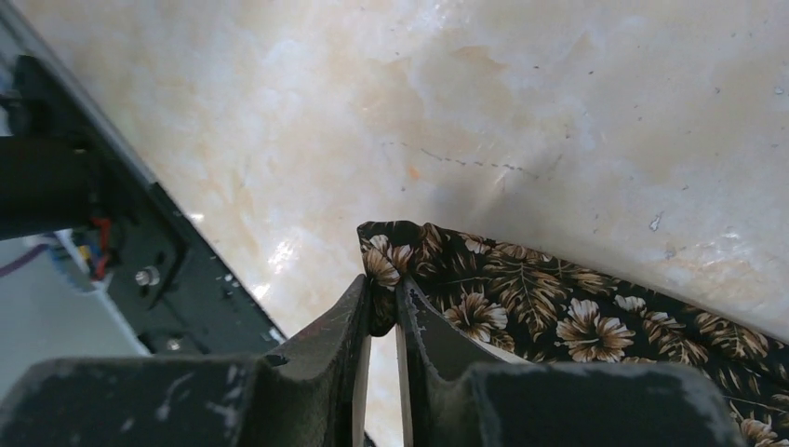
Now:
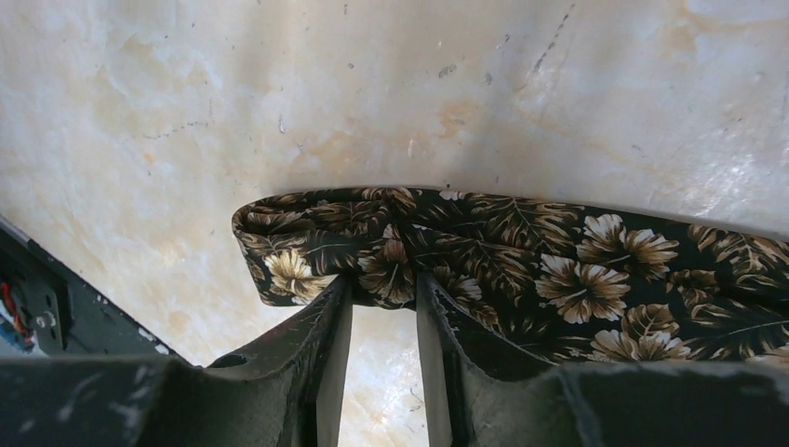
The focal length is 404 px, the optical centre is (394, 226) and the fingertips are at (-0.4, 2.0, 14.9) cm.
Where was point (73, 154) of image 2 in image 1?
[291, 125]
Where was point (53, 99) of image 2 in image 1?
[300, 60]
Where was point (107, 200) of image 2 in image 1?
[311, 189]
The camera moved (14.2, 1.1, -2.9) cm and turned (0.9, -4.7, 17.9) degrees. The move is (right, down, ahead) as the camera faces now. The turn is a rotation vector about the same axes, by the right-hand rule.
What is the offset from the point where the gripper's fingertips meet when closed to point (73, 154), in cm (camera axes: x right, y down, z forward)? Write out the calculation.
In image 1: (291, 125)
Lens distortion: small
With the camera's turn undone = (291, 125) rotated by (-0.9, 4.7, -17.9) degrees = (301, 164)
Parallax in x = 301 − 73 = 228 px
Pixels from centre = 301 − 394 = -93 px
Depth = (focal length × move right − pixels from centre × move ahead) / parallax = (404 × 14.2 − (-93) × (-2.9)) / 228 = (5736.8 − 269.7) / 228 = 5467.1 / 228 = 24.0 cm
Right of the camera ≈ -19.4 cm
Down from the camera ≈ -4.3 cm
Offset = (right, down, depth) − fingertips = (-19.4, -4.3, 24.0) − (-0.4, 2.0, 14.9) = (-19.0, -6.3, 9.1) cm
Is that point where the fingertips would close? no
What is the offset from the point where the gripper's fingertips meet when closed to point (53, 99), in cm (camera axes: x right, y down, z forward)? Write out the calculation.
In image 1: (300, 60)
Lens distortion: small
With the camera's turn undone = (300, 60) rotated by (-0.9, 4.7, -17.9) degrees = (290, 101)
Parallax in x = 290 − 53 = 237 px
Pixels from centre = 290 − 394 = -104 px
Depth = (focal length × move right − pixels from centre × move ahead) / parallax = (404 × 14.2 − (-104) × (-2.9)) / 237 = (5736.8 − 301.6) / 237 = 5435.2 / 237 = 22.9 cm
Right of the camera ≈ -19.7 cm
Down from the camera ≈ -7.3 cm
Offset = (right, down, depth) − fingertips = (-19.7, -7.3, 22.9) − (-0.4, 2.0, 14.9) = (-19.3, -9.3, 8.0) cm
Is that point where the fingertips would close? no
